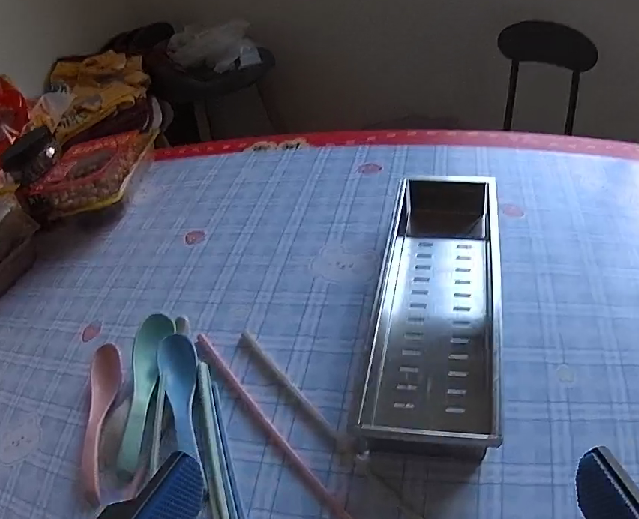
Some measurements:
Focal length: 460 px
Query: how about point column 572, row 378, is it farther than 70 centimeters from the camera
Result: no
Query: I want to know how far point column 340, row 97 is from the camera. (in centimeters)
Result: 133.9 centimeters
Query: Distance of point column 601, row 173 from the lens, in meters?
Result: 0.492 meters
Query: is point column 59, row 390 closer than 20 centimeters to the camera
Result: no
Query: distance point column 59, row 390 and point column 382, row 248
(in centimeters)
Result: 35.8 centimeters
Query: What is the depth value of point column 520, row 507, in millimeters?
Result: 246 millimeters
